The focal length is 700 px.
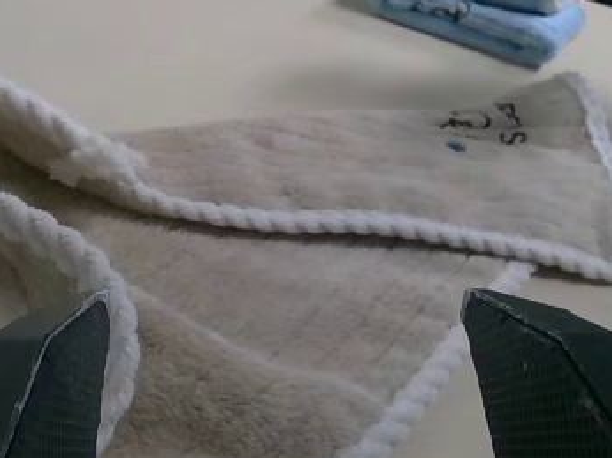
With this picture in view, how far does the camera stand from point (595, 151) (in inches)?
14.55

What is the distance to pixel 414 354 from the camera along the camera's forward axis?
0.214m

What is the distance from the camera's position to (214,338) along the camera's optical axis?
0.644ft

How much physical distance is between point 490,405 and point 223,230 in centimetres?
15.8

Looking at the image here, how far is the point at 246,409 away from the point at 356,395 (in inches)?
1.28

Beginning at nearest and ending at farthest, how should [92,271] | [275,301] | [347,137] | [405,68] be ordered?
[92,271] → [275,301] → [347,137] → [405,68]

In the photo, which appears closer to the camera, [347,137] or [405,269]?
[405,269]

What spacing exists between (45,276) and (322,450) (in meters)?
0.083

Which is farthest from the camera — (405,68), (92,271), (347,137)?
(405,68)

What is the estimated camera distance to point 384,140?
338 mm

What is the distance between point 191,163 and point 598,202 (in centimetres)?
18.9

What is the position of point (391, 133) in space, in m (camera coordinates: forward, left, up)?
(0.347, -0.040, 0.046)

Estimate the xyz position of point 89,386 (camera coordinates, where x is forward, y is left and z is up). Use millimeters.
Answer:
(90, 29, -21)

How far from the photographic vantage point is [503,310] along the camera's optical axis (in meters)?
0.094

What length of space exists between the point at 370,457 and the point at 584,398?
0.361ft

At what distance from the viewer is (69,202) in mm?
236

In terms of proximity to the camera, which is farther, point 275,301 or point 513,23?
point 513,23

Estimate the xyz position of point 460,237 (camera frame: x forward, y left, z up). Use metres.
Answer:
(0.274, -0.058, -0.003)

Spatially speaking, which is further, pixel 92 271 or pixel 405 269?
pixel 405 269

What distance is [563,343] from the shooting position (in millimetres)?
80

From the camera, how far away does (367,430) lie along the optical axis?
0.182 meters

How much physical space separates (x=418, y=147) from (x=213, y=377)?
192 millimetres

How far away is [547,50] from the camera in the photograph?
1.672 ft
